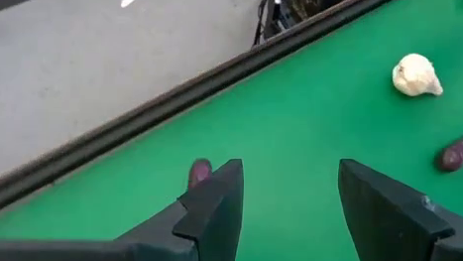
Tell the distance of the fingers tips to the whitish garlic bulb located at <414, 79>.
(A) 11.5 inches
(B) 22.8 inches
(C) 45.2 inches
(D) 89.6 inches
Answer: (A) 11.5 inches
How far forward until the jaws are level with the dark purple vegetable located at <452, 158>?
(A) 7.9 inches
(B) 5.1 inches
(C) 12.2 inches
(D) 3.3 inches
Answer: (A) 7.9 inches
Where does the dark purple vegetable located at <452, 158> sit, left or right, with respect to the gripper?
(A) left
(B) right
Answer: (B) right
